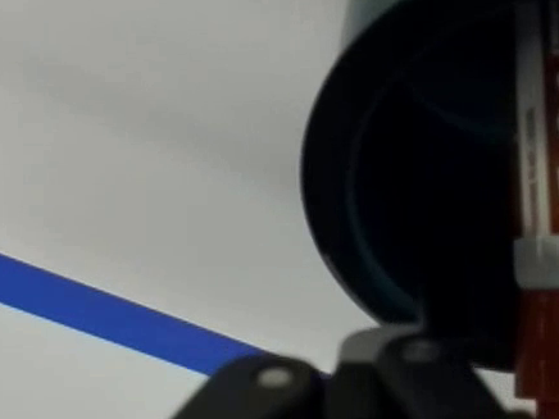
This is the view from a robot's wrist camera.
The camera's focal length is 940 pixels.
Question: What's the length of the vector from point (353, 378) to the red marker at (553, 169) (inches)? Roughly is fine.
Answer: ~3 inches

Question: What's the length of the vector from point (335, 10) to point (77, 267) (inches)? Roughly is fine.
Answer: ~5 inches

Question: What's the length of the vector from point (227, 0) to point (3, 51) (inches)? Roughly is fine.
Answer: ~3 inches

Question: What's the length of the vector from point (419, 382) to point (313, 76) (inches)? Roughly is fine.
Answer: ~7 inches

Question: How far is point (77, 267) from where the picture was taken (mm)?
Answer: ~332 millimeters

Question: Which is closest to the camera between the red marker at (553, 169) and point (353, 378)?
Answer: point (353, 378)

